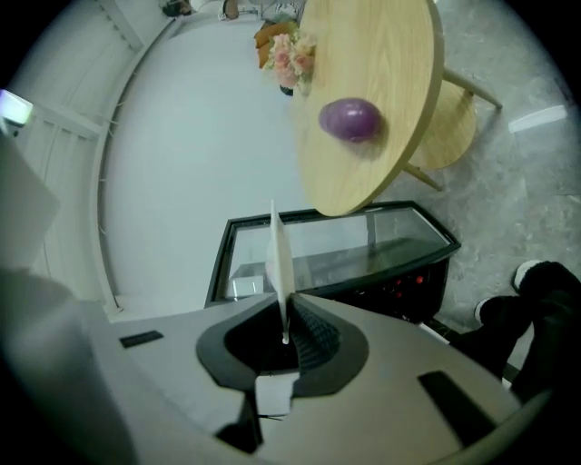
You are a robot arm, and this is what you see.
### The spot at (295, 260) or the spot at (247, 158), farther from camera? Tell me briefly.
I'd go with the spot at (247, 158).

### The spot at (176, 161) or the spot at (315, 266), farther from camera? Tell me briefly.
I'd go with the spot at (176, 161).

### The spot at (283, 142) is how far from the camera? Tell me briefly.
I'd estimate 87.3cm.

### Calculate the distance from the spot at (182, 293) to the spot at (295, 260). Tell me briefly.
Somewhere around 105.5cm.

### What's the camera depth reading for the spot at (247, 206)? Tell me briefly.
Around 88.3cm.

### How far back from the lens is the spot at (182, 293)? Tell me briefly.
86.2cm, roughly.

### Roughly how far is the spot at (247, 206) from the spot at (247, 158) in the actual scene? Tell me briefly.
I get 33.4cm.

